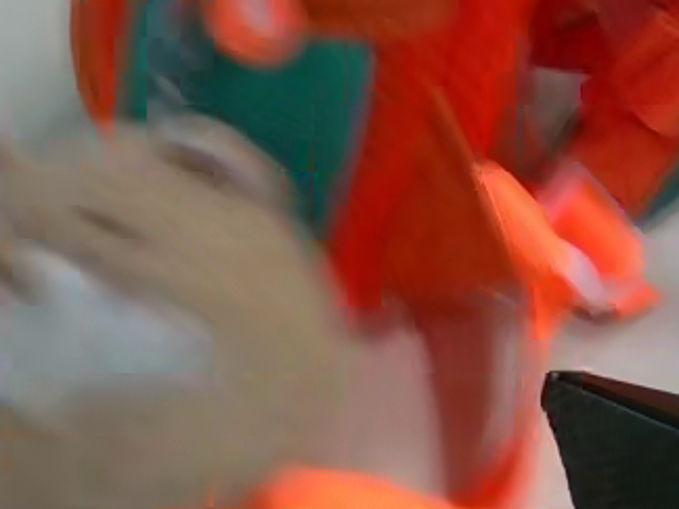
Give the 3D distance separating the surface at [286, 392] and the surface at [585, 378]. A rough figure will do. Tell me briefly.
Going straight from the surface at [286, 392] to the surface at [585, 378] covers 2 in.
